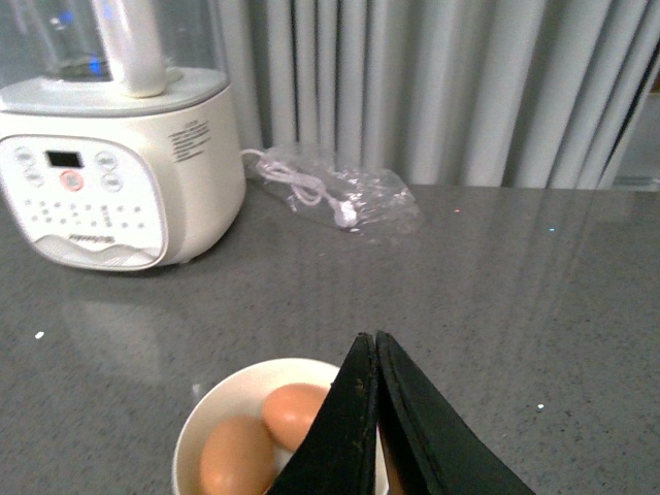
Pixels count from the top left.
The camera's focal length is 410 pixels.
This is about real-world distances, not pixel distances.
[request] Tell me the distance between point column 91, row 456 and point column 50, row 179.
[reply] 234mm
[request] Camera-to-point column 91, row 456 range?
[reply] 264mm
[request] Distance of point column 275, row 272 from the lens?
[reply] 439mm
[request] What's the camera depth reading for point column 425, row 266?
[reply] 453mm
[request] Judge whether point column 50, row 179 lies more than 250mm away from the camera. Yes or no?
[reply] yes
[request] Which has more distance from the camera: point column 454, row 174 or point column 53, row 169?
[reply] point column 454, row 174
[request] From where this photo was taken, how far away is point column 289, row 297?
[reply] 404mm
